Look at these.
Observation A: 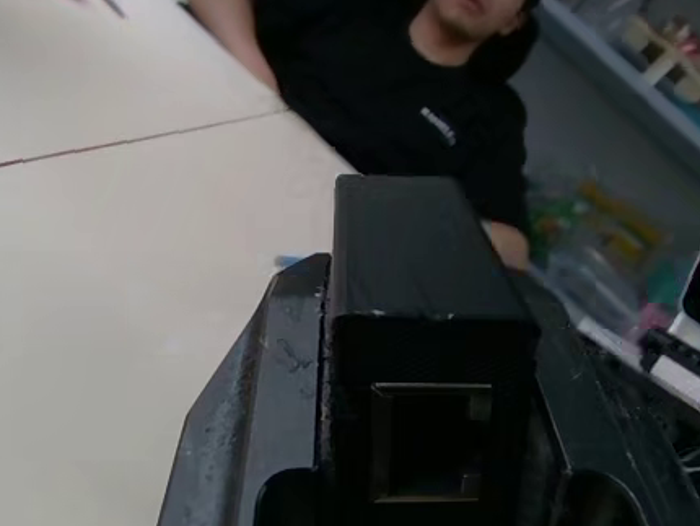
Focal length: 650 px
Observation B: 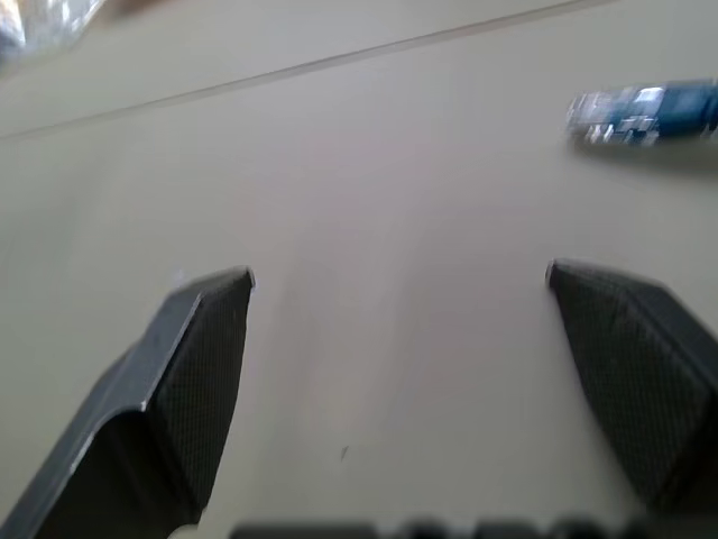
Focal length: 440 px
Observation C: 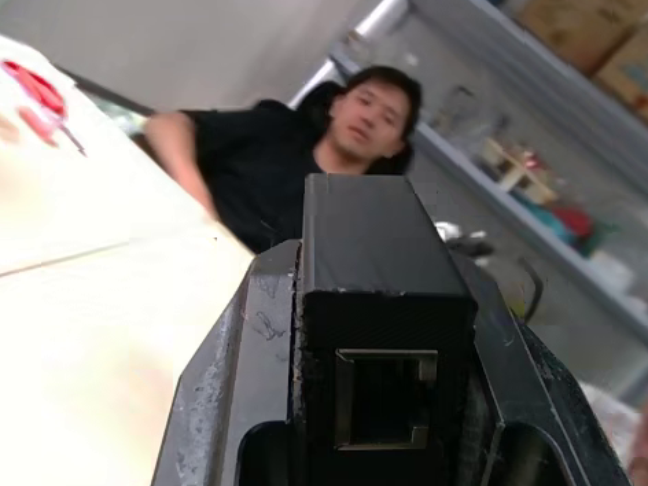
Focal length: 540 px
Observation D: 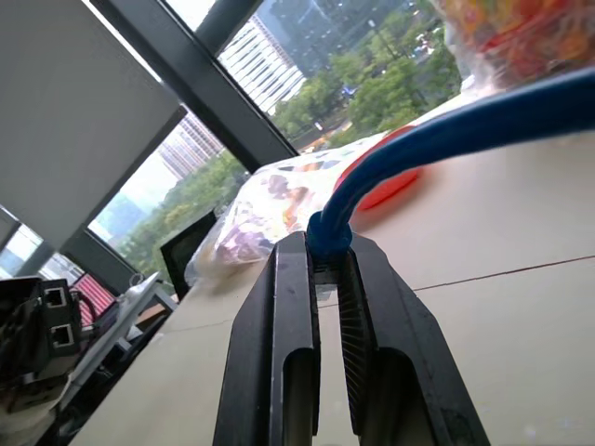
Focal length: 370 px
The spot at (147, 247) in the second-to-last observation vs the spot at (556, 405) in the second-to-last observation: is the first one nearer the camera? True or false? False.
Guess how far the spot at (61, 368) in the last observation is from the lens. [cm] ~22.5 cm.
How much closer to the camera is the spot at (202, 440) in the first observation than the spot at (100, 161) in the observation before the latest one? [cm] 54.7 cm.
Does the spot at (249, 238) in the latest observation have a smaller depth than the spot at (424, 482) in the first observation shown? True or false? False.
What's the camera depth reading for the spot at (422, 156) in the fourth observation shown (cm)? ~5.8 cm.
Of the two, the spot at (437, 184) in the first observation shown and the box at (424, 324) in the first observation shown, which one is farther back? The spot at (437, 184) in the first observation shown.
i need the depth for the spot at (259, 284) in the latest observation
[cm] ~7.3 cm.
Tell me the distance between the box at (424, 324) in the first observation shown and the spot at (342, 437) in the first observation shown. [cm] ~1.4 cm.
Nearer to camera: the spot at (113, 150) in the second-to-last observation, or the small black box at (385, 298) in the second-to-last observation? The small black box at (385, 298) in the second-to-last observation.
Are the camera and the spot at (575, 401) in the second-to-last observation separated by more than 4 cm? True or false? True.
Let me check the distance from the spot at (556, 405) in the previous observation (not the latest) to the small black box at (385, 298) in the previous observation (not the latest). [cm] ~2.4 cm.
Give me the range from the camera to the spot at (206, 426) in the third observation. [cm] ~6.1 cm.
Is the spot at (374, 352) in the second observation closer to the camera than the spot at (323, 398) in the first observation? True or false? False.
